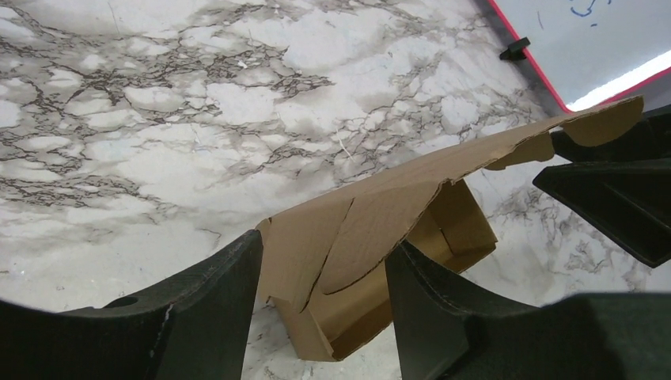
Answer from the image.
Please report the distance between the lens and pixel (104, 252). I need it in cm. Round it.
Approximately 21 cm.
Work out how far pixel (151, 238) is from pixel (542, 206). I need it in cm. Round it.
Approximately 43 cm.
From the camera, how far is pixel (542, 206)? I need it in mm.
Approximately 426 mm.
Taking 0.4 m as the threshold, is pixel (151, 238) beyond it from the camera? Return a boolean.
False
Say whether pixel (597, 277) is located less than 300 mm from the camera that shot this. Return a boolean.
False
